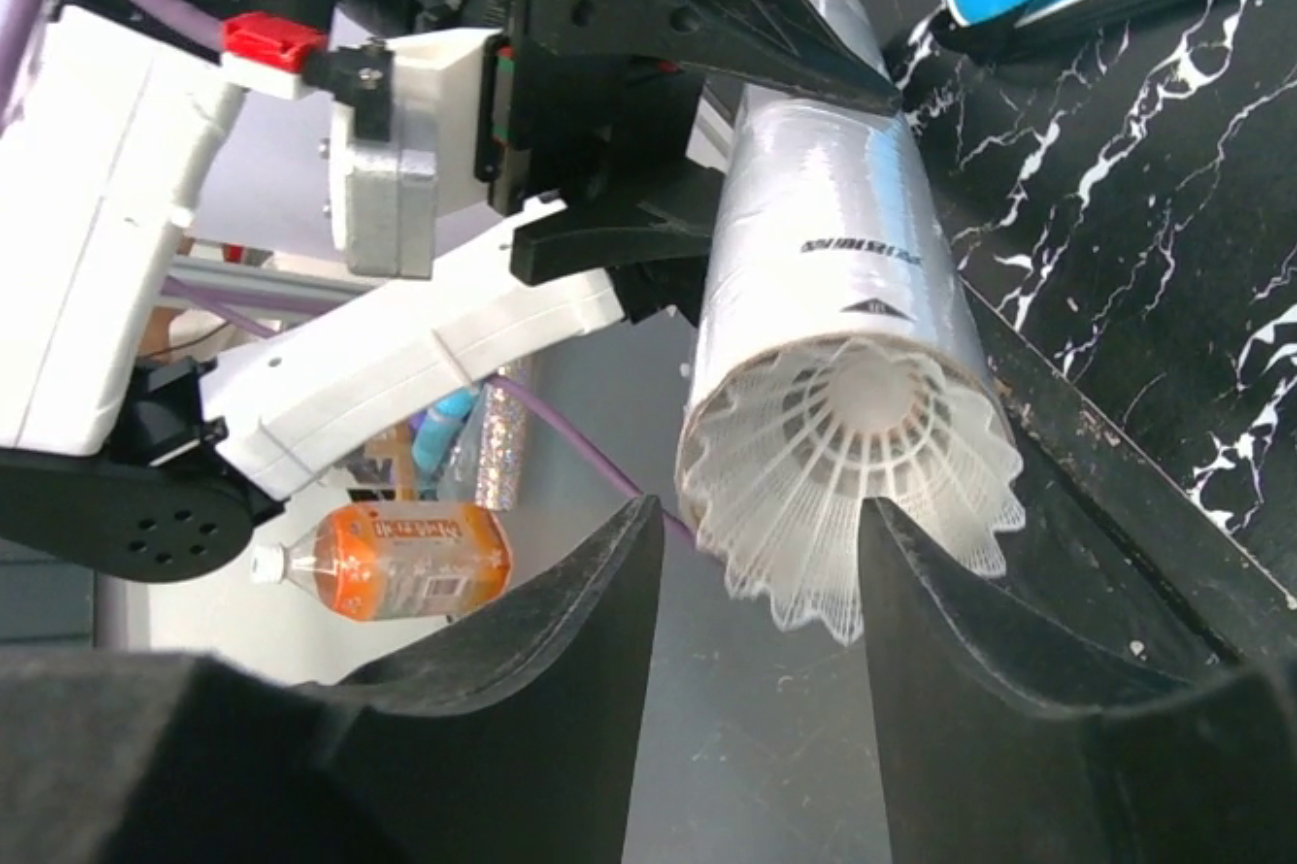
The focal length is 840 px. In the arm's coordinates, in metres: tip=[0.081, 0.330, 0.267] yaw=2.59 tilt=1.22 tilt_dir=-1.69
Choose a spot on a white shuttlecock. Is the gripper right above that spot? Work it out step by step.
White shuttlecock: pixel (837, 426)
Spot straight below the gripper: (1269, 532)
Error right in the image ≈ -0.009 m
Error up in the image ≈ 0.020 m
Image right, in the arm's axes = (cos(yaw), sin(yaw)) = (cos(2.59), sin(2.59)) = (-0.852, 0.524)
Image up, in the arm's axes = (-sin(yaw), cos(yaw)) = (-0.524, -0.852)
Move = error right * image right + error up * image up = -0.009 * (-0.852, 0.524) + 0.020 * (-0.524, -0.852) = (-0.003, -0.022) m
New position = tip + move = (0.081, 0.330) + (-0.003, -0.022) = (0.078, 0.308) m
Length of the move = sqrt((-0.003)^2 + (-0.022)^2) = 0.022 m
Lined up (within 0.02 m)? 0.022 >= 0.02, so no
